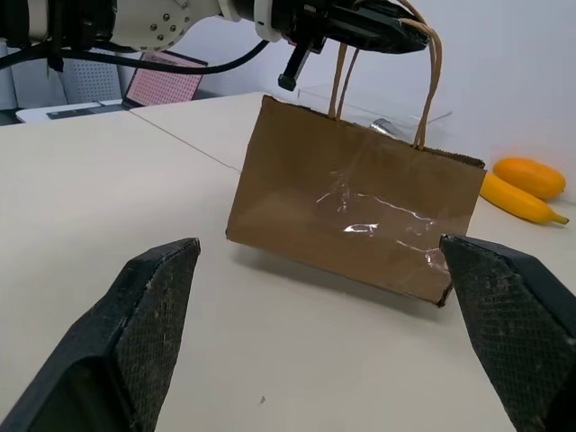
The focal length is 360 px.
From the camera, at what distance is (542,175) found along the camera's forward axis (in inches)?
23.13

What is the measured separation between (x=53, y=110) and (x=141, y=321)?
1.28 metres

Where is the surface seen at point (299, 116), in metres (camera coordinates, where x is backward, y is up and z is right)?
(-0.309, 0.088, 0.013)

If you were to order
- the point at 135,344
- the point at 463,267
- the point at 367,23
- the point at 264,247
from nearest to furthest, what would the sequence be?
the point at 135,344 → the point at 463,267 → the point at 367,23 → the point at 264,247

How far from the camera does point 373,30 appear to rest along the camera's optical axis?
243mm

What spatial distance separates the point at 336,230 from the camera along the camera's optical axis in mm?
316

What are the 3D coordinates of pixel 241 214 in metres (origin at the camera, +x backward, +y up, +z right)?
(-0.324, 0.003, -0.039)

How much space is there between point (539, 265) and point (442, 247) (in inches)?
1.16

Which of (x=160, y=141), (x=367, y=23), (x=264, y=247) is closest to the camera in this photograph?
(x=367, y=23)

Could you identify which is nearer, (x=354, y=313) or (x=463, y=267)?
(x=463, y=267)

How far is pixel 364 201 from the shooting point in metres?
0.32

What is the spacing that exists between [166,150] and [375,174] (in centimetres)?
38.1

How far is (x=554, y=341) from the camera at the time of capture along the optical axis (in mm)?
60

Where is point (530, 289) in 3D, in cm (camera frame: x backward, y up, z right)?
(-6.7, -1.3, 4.6)

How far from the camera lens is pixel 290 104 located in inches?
12.16

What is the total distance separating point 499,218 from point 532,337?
21.31 inches

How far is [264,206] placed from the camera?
32.1 centimetres

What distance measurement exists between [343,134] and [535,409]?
266mm

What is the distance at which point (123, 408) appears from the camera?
2.39 inches

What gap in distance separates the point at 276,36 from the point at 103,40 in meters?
0.13

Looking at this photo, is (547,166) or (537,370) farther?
(547,166)

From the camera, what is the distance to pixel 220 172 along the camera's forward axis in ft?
1.73

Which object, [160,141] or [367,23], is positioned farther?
[160,141]
